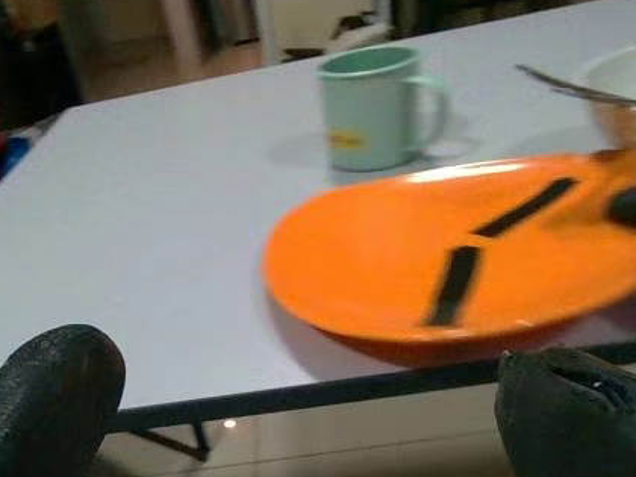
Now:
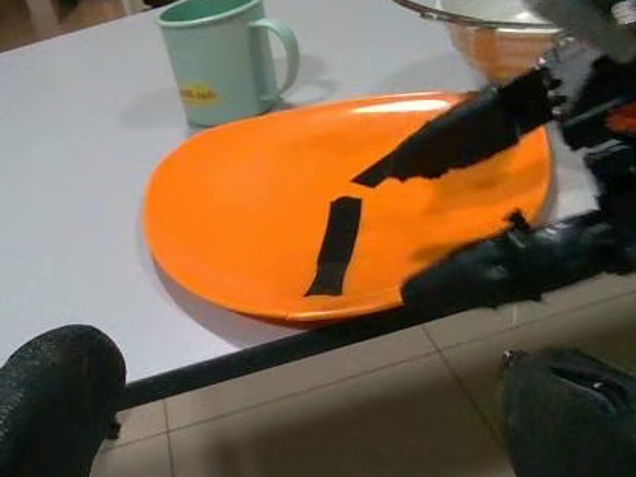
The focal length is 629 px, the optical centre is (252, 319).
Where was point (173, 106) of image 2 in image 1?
[318, 150]
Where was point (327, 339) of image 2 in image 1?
[455, 379]
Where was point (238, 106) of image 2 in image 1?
[381, 154]
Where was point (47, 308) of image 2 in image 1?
[190, 317]
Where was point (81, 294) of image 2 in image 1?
[221, 308]
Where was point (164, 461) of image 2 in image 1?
out of view
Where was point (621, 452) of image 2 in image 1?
on the gripper
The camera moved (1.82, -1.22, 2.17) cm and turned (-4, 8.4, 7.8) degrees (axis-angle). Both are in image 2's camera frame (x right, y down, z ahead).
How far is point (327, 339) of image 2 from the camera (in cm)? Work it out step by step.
Match in image 1: (455, 379)
Lens distortion: small
With the camera's turn undone = (455, 379) rotated by (4, -8.4, -7.8) degrees = (360, 313)
Parallax in x = 360 − 327 = 33 px
Pixels from centre = 360 − 252 = 108 px
Depth = (focal length × move right − pixels from centre × move ahead) ÷ parallax = (629 × 1.82 − 108 × 2.17) ÷ 33 = (1144.78 − 234.36) ÷ 33 = 910.42 ÷ 33 = 27.6 cm
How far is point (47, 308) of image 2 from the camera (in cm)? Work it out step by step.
Match in image 1: (190, 317)
Lens distortion: small
With the camera's turn undone = (190, 317) rotated by (4, -8.4, -7.8) degrees = (92, 288)
Parallax in x = 92 − 47 = 45 px
Pixels from centre = 92 − 252 = -160 px
Depth = (focal length × move right − pixels from centre × move ahead) ÷ parallax = (629 × 1.82 − (-160) × 2.17) ÷ 45 = (1144.78 − (-347.2)) ÷ 45 = 1491.98 ÷ 45 = 33.2 cm
